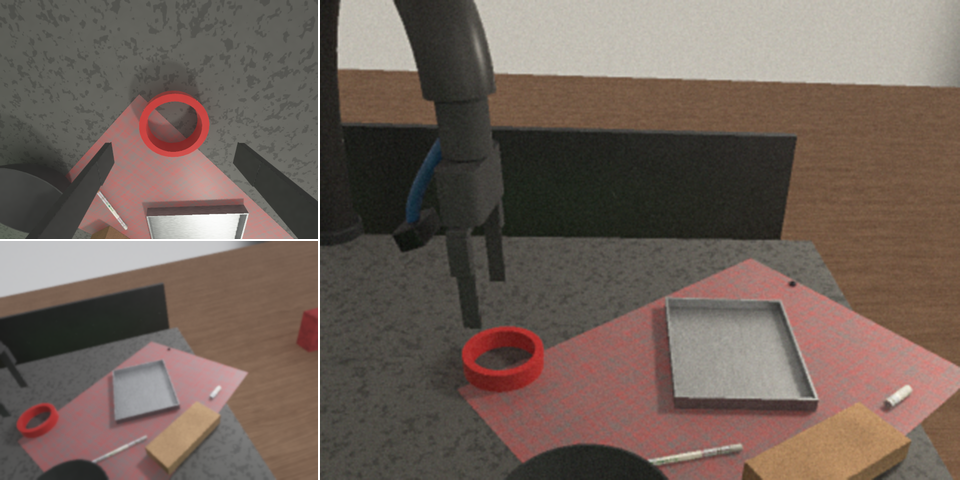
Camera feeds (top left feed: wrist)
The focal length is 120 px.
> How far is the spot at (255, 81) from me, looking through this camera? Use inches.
The depth is 6.3 in.
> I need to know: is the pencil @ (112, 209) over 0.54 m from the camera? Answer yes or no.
No.
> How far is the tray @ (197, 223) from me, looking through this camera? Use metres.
It's roughly 0.277 m from the lens.
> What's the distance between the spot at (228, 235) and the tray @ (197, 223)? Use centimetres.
Around 8.9 cm.
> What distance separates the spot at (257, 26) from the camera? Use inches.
5.4 in.
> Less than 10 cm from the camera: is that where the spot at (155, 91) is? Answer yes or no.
No.
